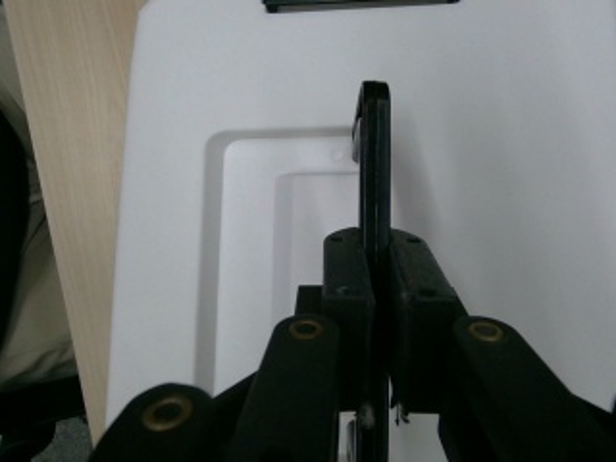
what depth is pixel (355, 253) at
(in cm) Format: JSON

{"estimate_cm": 9.4}

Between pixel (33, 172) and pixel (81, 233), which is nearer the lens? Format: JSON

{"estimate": "pixel (81, 233)"}

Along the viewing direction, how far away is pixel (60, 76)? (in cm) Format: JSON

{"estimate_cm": 36.0}

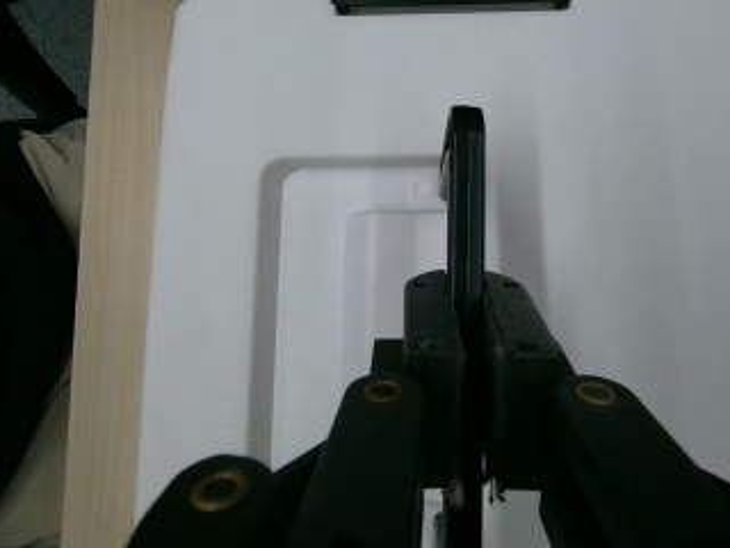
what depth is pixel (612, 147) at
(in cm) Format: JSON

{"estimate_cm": 17.0}

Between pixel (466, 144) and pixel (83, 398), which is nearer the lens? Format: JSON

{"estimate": "pixel (466, 144)"}

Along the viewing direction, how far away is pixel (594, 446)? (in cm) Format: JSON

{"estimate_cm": 5.8}

